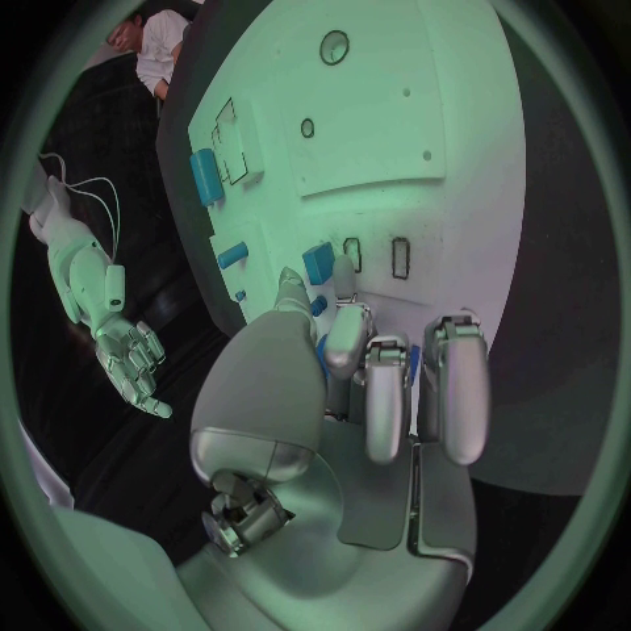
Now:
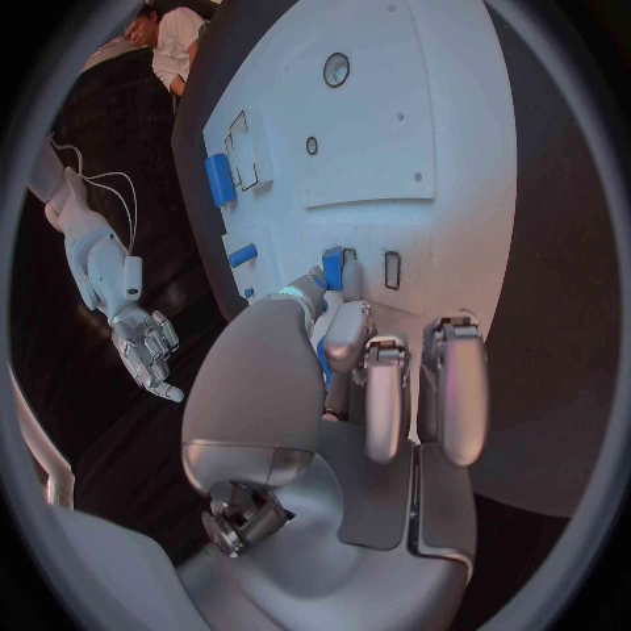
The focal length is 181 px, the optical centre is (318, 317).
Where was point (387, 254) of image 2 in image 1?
[394, 240]
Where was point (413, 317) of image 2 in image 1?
[423, 307]
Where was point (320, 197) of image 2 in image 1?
[317, 183]
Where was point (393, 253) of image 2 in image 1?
[401, 239]
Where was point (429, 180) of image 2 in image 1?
[439, 158]
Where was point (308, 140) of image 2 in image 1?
[303, 122]
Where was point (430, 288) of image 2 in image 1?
[441, 276]
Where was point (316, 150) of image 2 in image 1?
[312, 132]
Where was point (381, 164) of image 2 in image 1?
[386, 143]
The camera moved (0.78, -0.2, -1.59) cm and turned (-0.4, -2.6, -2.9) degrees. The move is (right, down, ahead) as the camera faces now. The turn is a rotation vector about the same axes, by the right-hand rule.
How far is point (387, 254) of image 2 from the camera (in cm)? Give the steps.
In image 1: (394, 240)
Lens distortion: too large to triangulate
Estimated depth ~ 12.4 cm
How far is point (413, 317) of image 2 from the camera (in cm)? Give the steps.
In image 1: (423, 307)
Lens distortion: too large to triangulate
Estimated depth ~ 13.7 cm
